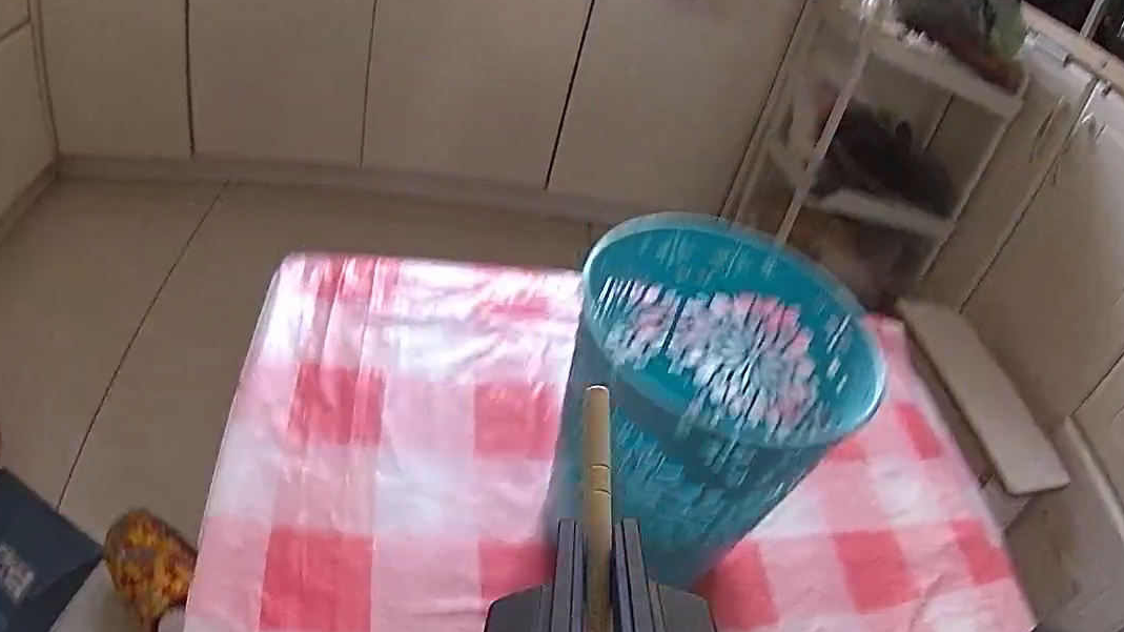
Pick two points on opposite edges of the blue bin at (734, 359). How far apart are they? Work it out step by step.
Real size ≈ 10.3 cm
Opposite edges: (579, 326), (811, 469)
Size in the image = √((811 − 579)² + (469 − 326)²) = 273 px
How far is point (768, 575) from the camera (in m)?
0.357
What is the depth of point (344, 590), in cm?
28.9
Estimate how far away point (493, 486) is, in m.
0.357
